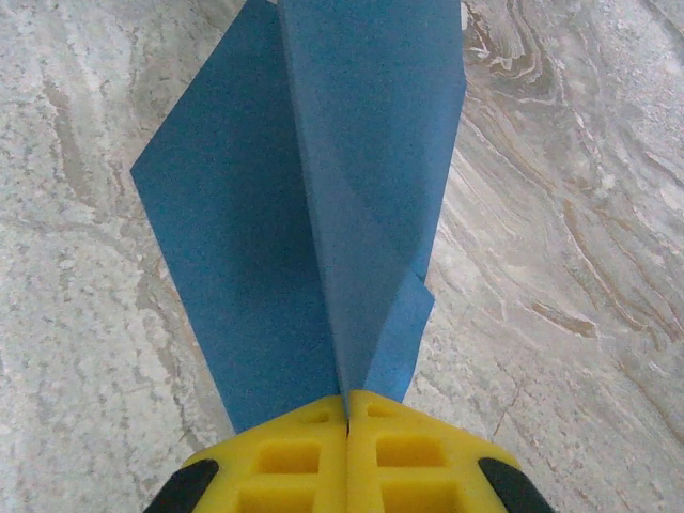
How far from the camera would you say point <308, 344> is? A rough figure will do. 0.11 m.
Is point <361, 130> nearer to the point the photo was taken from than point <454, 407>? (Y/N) N.
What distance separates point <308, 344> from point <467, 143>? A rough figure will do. 0.10 m.
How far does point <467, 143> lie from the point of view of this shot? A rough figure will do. 0.16 m.
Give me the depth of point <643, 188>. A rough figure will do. 0.17 m.
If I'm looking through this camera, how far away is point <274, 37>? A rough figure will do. 0.16 m.
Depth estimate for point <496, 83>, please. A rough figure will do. 0.18 m.
